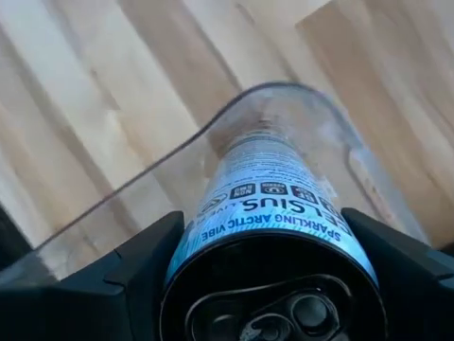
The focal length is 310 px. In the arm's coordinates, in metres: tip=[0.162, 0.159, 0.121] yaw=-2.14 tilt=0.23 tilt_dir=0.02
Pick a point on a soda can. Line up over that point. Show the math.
Soda can: at (270, 227)
Spot straight below the gripper: (262, 222)
Offset right in the picture ≈ 0.002 m
Offset up in the picture ≈ 0.013 m
Picture right, in the arm's axes = (cos(yaw), sin(yaw)) = (cos(-2.14), sin(-2.14)) = (-0.539, -0.842)
Picture up, in the arm's axes = (-sin(yaw), cos(yaw)) = (0.842, -0.539)
Move = offset right × picture right + offset up × picture up = 0.002 × (-0.539, -0.842) + 0.013 × (0.842, -0.539) = (0.010, -0.009) m
Goal = tip + move = (0.162, 0.159) + (0.010, -0.009) = (0.172, 0.150) m
Length of the move = √(0.010² + (-0.009)²) = 0.013 m
Lined up to begin with (within 0.02 m)? 0.013 < 0.02, so yes
